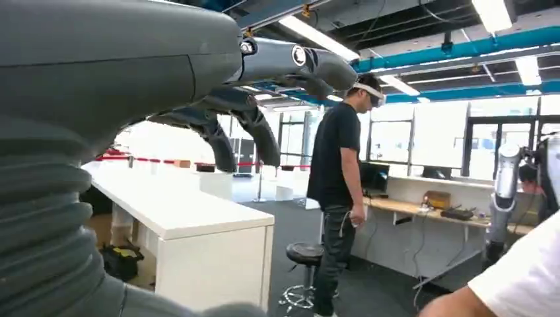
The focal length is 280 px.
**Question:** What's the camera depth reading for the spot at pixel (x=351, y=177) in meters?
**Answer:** 1.64 m

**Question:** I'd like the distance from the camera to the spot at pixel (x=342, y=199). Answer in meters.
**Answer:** 1.72 m

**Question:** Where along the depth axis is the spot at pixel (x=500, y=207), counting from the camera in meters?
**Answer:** 1.47 m

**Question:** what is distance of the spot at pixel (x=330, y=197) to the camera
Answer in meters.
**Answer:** 1.73 m

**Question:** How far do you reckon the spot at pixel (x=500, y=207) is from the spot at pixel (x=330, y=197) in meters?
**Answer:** 0.89 m

